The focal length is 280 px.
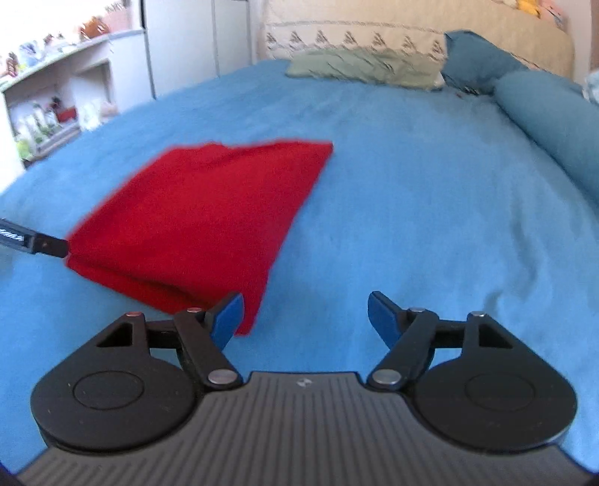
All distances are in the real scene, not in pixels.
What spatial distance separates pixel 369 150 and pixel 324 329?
34.0cm

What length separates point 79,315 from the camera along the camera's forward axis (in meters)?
0.178

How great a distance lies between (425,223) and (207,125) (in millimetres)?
505

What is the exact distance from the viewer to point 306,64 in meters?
1.005

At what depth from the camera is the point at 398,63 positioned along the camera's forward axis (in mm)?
924

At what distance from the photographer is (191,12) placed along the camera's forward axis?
0.944 metres

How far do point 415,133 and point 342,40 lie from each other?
1.027m

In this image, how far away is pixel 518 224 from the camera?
0.931ft

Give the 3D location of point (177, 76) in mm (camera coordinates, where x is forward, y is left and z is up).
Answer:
(1026, 580, 733)

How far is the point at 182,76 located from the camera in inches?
41.46

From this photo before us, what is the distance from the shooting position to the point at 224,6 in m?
1.124

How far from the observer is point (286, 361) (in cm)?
16.7

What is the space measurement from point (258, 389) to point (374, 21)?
5.156 ft

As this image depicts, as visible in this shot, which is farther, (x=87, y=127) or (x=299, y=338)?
(x=87, y=127)

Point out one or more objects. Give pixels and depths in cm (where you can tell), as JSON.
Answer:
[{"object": "blue bolster", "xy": [553, 123]}, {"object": "patterned cream pillow", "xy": [356, 33], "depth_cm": 113.7}]

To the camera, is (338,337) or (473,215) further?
(473,215)

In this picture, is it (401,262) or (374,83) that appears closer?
(401,262)

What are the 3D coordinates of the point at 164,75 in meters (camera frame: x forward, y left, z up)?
(0.953, 0.607, 0.701)
